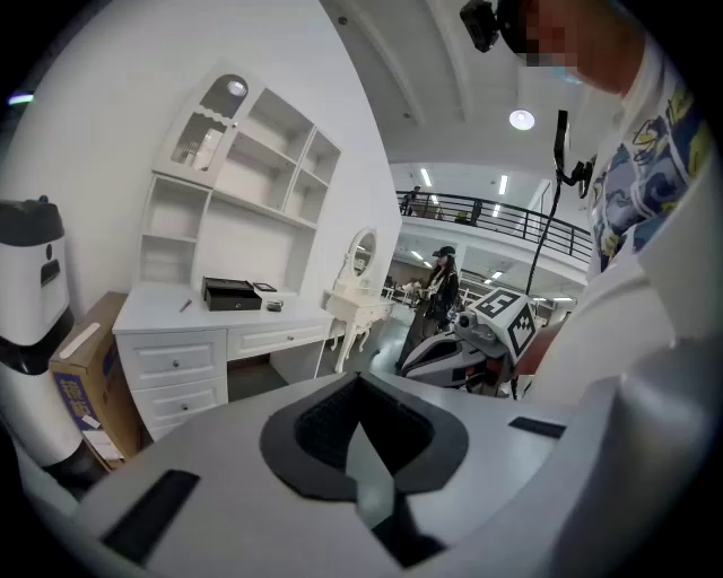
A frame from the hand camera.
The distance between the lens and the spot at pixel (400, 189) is 4.90 meters.
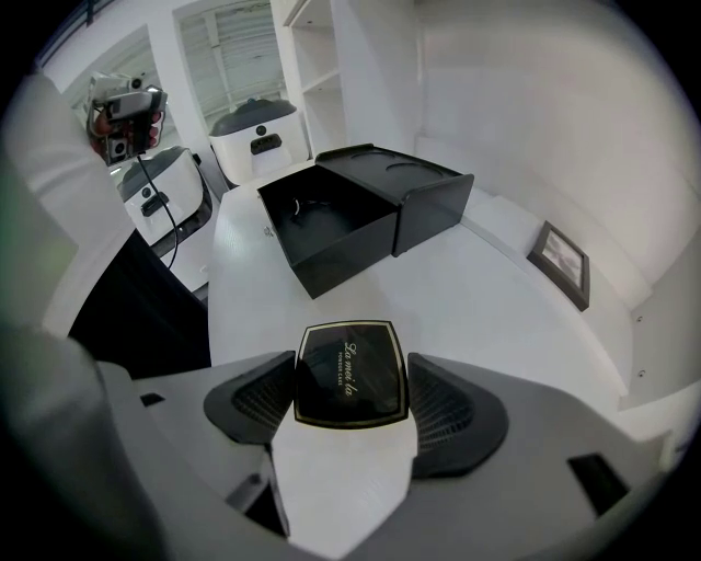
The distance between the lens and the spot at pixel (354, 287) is 0.18 meters.
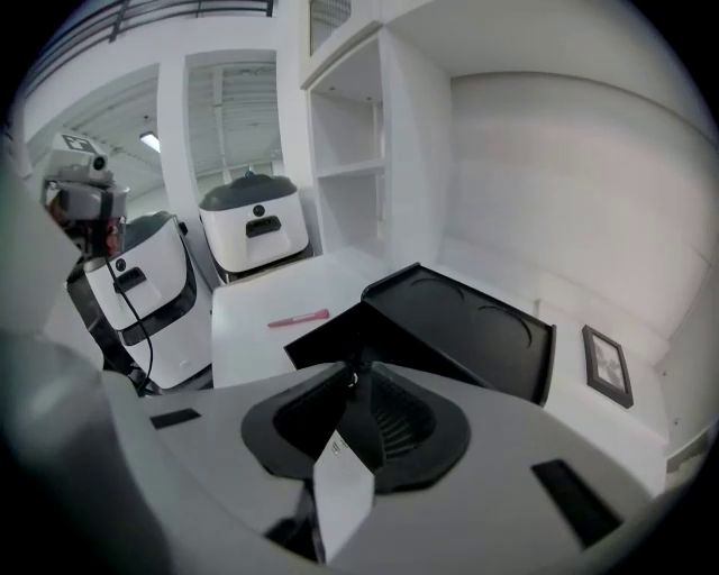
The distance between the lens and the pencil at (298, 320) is 0.30 meters.
